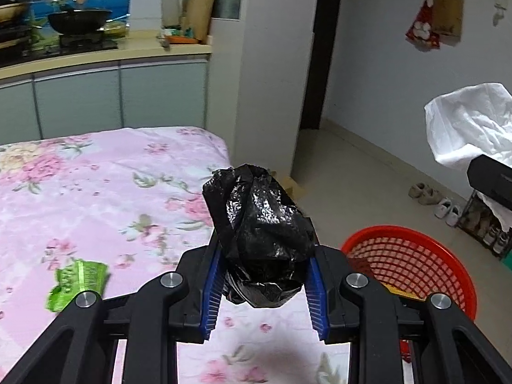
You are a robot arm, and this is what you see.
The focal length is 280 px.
the basket or the smaller white tissue nearer to camera the smaller white tissue
How broad is the black plastic bag (cm)? approximately 3.4 cm
Which lies at a shorter distance from the camera: the pink floral cloth or the green wrapper? the green wrapper
